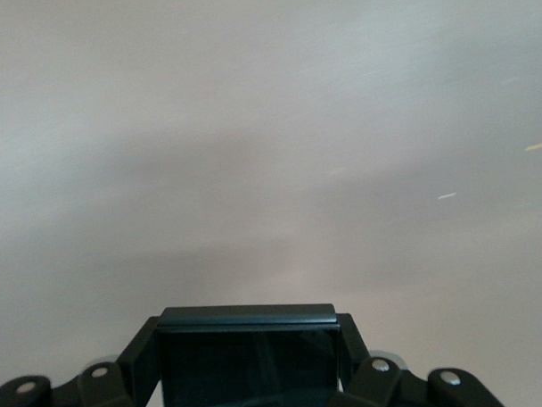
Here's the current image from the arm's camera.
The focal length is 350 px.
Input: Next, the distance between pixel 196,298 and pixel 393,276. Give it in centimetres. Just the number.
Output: 17.6
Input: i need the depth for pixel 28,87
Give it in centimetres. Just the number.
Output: 25.3
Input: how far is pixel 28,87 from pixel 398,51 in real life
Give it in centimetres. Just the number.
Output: 27.9
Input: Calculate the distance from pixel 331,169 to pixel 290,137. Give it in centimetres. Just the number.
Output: 4.3
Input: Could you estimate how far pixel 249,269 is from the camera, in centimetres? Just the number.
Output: 29.8
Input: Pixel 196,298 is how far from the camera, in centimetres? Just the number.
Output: 30.2
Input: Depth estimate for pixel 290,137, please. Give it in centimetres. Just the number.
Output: 27.3
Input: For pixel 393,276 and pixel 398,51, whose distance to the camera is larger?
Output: pixel 393,276
